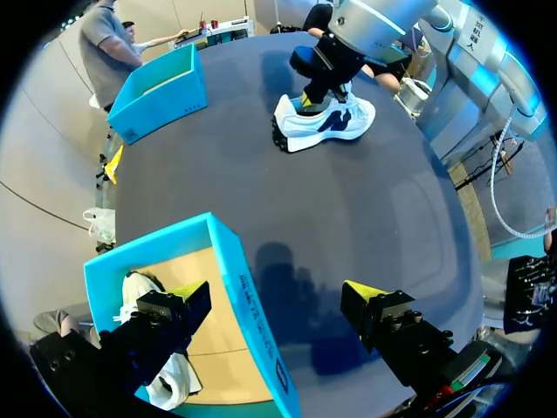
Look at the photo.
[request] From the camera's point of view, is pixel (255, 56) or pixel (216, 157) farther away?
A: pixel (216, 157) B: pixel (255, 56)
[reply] B: pixel (255, 56)
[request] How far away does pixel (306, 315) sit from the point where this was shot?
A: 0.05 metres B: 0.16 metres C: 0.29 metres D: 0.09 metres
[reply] C: 0.29 metres
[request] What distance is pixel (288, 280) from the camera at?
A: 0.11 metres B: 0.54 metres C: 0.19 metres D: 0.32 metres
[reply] D: 0.32 metres
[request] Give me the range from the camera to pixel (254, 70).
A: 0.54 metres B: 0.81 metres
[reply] A: 0.54 metres
